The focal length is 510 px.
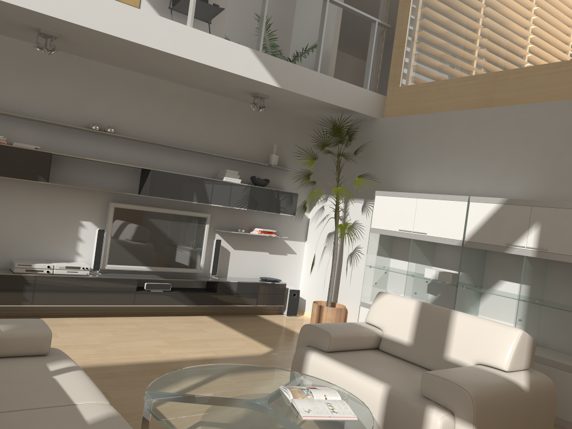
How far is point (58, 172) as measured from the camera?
5.34 metres

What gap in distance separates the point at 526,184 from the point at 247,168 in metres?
3.34

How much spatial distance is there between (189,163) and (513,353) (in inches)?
166

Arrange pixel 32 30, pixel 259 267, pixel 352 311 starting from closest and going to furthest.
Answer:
pixel 32 30 < pixel 352 311 < pixel 259 267

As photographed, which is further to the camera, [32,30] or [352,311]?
[352,311]

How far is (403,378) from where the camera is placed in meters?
3.27

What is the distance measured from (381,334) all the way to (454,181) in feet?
7.24

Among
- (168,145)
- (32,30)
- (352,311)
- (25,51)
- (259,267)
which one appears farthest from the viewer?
(259,267)

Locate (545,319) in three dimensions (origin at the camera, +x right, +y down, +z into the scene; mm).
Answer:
(2284, 925, 4512)

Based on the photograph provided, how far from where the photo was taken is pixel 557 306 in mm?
4141

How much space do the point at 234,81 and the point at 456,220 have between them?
2.70 metres

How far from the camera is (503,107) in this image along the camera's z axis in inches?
199

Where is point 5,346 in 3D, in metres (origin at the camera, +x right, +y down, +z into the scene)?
(-1.45, 0.69, 2.67)

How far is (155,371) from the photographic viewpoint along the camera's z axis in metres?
4.05

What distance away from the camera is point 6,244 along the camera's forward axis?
16.7 ft

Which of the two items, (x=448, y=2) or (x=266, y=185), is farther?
(x=266, y=185)

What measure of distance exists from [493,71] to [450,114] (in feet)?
1.96

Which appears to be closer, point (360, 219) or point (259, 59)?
point (259, 59)

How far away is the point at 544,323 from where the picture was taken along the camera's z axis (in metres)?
4.51

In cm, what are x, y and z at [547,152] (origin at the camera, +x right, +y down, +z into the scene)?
(237, -56, 466)

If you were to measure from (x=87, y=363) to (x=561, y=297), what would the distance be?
13.0 feet

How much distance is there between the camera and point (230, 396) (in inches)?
107

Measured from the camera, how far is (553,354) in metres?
4.28
